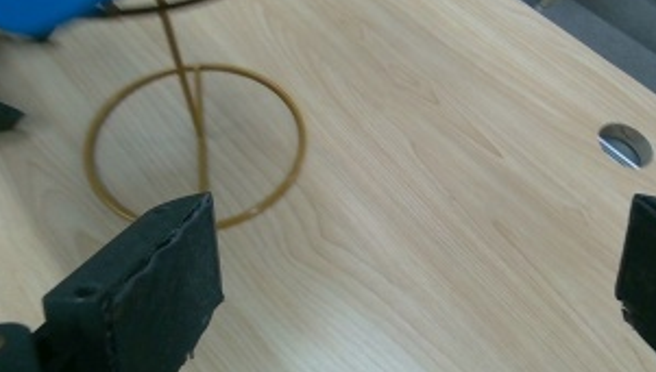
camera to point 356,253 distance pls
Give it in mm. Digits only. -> 325
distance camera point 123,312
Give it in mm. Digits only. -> 66
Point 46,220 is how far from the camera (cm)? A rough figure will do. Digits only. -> 33
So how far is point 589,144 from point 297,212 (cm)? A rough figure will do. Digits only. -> 26
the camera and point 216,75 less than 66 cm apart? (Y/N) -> Y
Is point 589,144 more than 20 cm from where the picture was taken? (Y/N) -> Y
